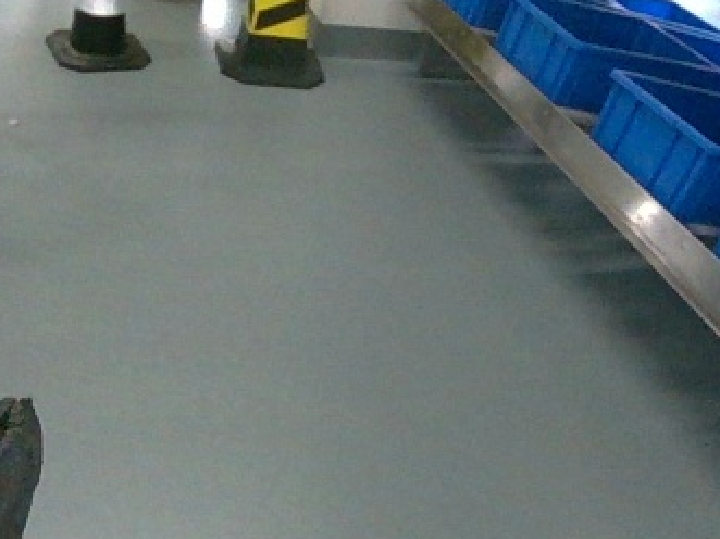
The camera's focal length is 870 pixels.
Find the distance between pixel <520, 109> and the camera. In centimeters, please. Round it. 229 centimeters
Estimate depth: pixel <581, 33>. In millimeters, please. 2505 millimeters
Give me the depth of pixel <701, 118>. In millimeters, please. 2114 millimeters
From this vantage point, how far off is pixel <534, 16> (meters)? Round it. 2.27 meters
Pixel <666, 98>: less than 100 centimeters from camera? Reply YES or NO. NO
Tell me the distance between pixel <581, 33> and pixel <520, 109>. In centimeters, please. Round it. 40 centimeters
